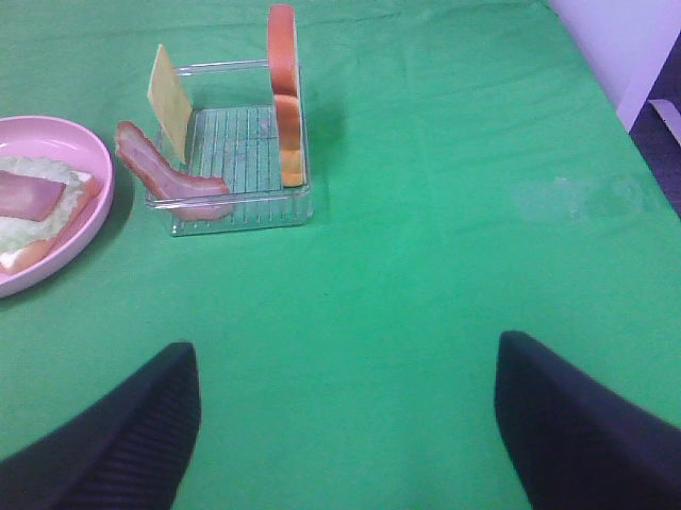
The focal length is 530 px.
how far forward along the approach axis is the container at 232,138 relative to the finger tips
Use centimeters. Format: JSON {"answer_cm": 43.6}
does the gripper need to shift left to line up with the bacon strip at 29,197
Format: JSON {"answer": true}
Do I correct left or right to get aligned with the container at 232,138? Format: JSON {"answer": "left"}
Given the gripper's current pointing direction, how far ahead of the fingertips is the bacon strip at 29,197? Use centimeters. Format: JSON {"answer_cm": 33.4}
